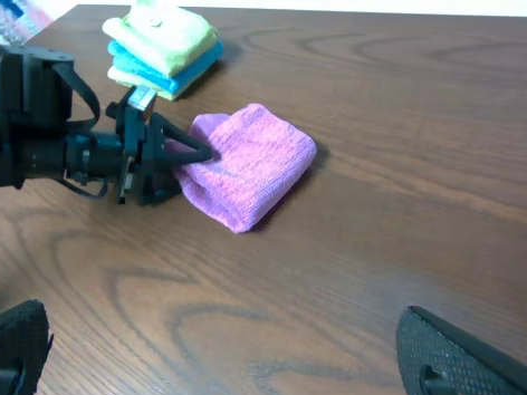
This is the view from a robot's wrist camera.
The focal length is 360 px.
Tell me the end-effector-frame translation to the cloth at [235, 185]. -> right by 1.4 cm / down by 7.7 cm / forward by 28.8 cm
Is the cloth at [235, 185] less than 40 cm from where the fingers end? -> yes
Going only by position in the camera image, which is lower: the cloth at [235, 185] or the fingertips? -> the fingertips
